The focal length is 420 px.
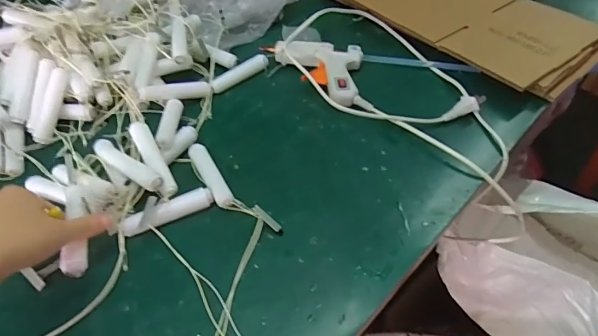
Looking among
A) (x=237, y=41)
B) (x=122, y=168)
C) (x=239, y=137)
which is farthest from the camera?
(x=237, y=41)

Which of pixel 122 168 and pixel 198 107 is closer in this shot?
pixel 122 168

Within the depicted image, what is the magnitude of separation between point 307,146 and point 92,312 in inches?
10.57

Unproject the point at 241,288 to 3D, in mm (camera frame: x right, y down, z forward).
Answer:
(-51, 105, 367)

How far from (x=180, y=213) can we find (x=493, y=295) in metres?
0.471

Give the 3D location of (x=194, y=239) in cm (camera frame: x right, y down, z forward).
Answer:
(-9.8, 6.8, 39.4)

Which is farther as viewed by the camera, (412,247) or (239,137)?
(239,137)

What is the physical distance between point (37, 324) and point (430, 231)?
35.1 cm

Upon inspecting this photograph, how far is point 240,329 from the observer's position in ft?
1.122

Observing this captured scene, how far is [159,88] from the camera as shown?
517 mm

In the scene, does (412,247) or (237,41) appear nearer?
(412,247)

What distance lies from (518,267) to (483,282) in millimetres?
64

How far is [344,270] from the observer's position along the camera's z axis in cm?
37.6

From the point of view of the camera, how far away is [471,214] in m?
0.700

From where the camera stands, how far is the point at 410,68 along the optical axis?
58.8cm

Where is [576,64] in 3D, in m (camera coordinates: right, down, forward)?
(0.370, -0.138, 0.559)

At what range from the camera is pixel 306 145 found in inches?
19.10

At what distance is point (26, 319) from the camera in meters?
0.357

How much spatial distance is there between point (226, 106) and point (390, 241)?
0.910 ft

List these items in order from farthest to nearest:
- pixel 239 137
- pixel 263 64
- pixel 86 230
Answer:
pixel 263 64, pixel 239 137, pixel 86 230

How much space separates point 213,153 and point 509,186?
430mm

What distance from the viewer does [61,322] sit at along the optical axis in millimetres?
352

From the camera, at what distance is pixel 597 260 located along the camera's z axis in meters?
0.831
